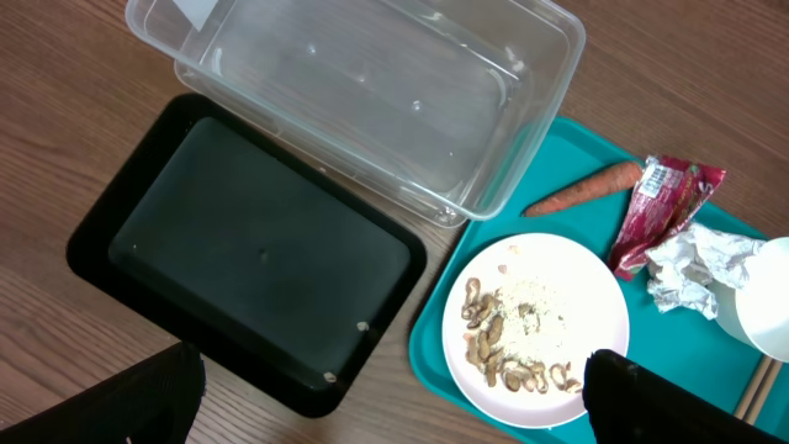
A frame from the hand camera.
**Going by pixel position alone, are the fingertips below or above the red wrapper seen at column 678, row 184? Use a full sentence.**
In the image, the fingertips are below the red wrapper seen at column 678, row 184.

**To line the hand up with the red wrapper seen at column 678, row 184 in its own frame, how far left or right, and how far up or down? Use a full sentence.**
To center the red wrapper seen at column 678, row 184 on the tool axis, the gripper moves 0.283 m right and 0.067 m down.

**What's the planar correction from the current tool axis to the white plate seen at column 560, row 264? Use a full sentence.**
To center the white plate seen at column 560, row 264 on the tool axis, the gripper moves 0.165 m right and 0.141 m down.

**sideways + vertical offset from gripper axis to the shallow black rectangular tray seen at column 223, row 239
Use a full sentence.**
To center the shallow black rectangular tray seen at column 223, row 239 on the tool axis, the gripper moves 0.163 m left and 0.110 m down.

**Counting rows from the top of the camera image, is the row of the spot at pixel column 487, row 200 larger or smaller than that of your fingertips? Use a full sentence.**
The row number is smaller for the spot at pixel column 487, row 200.

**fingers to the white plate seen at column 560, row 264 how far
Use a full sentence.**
The Euclidean distance from the gripper fingertips to the white plate is 0.347 m.

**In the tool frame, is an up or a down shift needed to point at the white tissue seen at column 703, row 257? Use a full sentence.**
For pointing at the white tissue seen at column 703, row 257, the required vertical shift in the gripper frame is down.

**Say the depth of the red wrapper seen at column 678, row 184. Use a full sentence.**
As far as I can tell, the red wrapper is 0.396 m from the camera.

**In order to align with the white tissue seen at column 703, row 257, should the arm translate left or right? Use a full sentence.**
Relative to the gripper, the white tissue seen at column 703, row 257 is on the right.

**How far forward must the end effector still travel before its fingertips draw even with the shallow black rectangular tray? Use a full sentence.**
The approach-axis offset between the TCP and the shallow black rectangular tray is 0.264 m.

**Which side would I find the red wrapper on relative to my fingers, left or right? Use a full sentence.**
The red wrapper lies to the gripper's right.

